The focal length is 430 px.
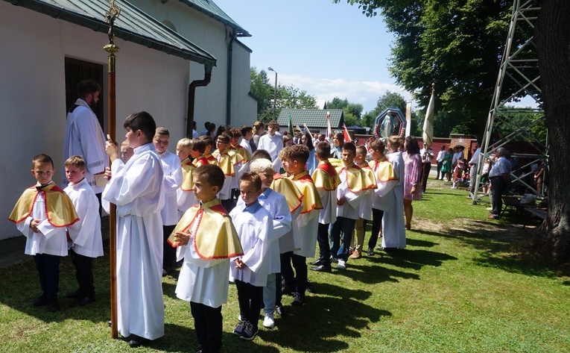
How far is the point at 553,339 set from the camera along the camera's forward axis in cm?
464

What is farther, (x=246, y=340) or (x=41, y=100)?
(x=41, y=100)

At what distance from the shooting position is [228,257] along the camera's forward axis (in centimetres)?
337

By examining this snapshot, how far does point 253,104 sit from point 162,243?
17080 millimetres

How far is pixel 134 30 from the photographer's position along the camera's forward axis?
7.28 m

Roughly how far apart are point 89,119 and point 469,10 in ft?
67.8

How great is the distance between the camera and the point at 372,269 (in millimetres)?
6848

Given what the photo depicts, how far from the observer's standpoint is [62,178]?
5.81 metres

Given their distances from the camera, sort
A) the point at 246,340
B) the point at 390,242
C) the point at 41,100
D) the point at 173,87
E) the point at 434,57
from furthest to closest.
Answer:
the point at 434,57
the point at 173,87
the point at 390,242
the point at 41,100
the point at 246,340

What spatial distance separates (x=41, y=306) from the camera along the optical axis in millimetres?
4539

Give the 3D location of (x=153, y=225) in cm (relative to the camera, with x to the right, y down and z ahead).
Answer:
(-120, 44, 395)

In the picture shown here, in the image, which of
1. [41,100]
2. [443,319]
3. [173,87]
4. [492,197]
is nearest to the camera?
[443,319]

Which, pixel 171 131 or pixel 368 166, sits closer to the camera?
pixel 368 166

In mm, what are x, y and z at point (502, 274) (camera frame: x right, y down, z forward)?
(3494, 1567, 6957)

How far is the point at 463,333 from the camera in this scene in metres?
4.67

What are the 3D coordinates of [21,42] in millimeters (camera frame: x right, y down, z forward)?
(-3651, -1846, 5996)

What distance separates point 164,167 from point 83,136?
1.18m

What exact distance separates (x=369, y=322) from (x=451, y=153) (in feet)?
66.7

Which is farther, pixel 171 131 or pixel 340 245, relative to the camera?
pixel 171 131

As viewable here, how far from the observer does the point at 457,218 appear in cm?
1194

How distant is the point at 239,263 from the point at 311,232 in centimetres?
151

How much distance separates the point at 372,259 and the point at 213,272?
14.7ft

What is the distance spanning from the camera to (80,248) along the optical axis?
177 inches
